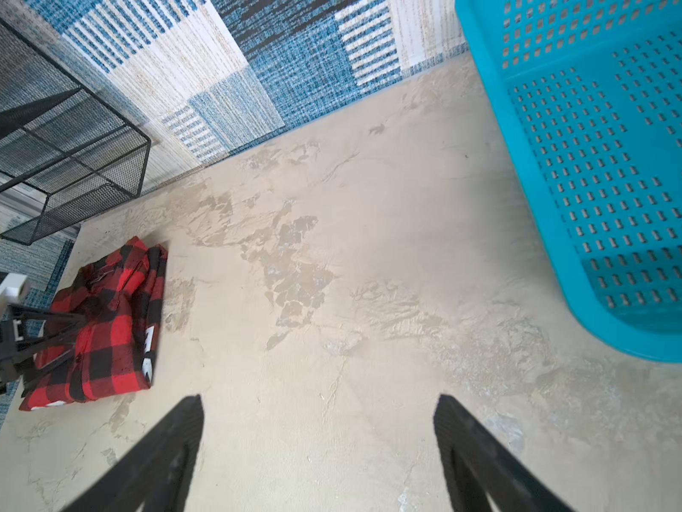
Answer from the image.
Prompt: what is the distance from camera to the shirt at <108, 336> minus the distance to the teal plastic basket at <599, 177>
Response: roughly 10.2 centimeters

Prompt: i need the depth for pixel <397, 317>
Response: roughly 30.4 centimeters

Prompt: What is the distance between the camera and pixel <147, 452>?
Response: roughly 6.6 centimeters

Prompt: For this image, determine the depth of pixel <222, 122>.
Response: roughly 50.2 centimeters

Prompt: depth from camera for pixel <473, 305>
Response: roughly 28.4 centimeters

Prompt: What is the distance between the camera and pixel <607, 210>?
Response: roughly 27.2 centimeters

